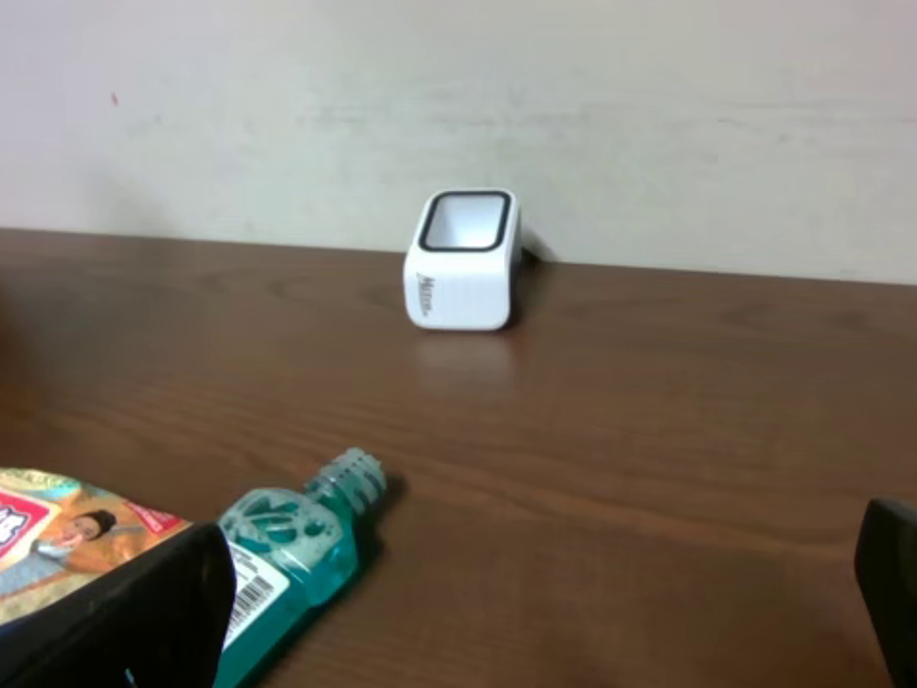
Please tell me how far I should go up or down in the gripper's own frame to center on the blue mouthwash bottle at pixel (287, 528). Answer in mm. down 124 millimetres
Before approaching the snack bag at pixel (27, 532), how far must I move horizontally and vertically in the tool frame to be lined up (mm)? left 242 millimetres; down 135 millimetres
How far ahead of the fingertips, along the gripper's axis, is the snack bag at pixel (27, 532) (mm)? about 156 millimetres
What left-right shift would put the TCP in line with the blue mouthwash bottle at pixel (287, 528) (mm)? left 112 millimetres
